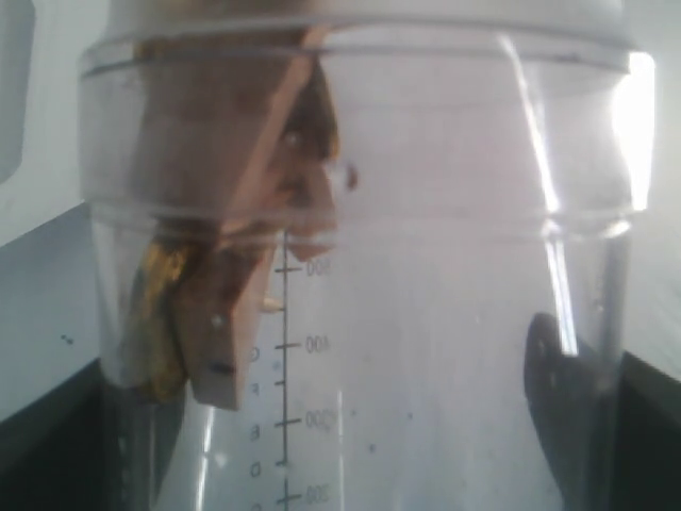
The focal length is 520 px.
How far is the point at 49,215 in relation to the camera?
0.48m

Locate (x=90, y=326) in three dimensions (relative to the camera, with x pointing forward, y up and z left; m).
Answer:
(0.508, -0.091, 0.239)

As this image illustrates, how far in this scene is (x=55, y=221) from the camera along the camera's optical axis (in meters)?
0.50

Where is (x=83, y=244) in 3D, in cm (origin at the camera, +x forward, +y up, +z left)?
(53.0, -1.3, 25.6)

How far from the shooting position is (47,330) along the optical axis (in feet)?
1.61

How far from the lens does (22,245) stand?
1.626 feet

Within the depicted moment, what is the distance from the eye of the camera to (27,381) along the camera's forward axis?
470 mm

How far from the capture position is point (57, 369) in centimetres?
48.3

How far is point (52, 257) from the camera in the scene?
1.684ft

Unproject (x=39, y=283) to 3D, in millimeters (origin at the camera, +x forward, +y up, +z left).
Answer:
(503, -49, 285)

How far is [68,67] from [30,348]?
0.922ft

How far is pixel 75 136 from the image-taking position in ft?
1.31

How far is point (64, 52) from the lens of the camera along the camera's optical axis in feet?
1.04
